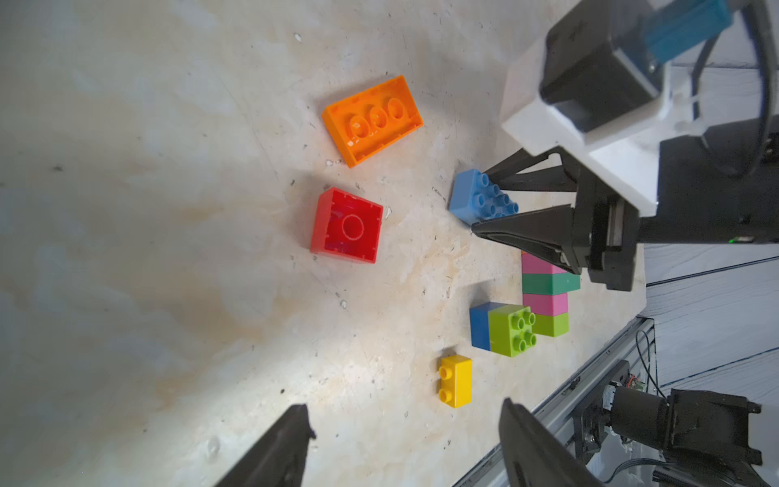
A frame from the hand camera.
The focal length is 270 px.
the yellow brick at (455, 371) grip opening (cm):
2
the orange brick at (369, 120) / the lime brick at (512, 318) distance (cm):
17
camera proximity the orange brick at (369, 120) vs the lime brick at (512, 318):
orange brick
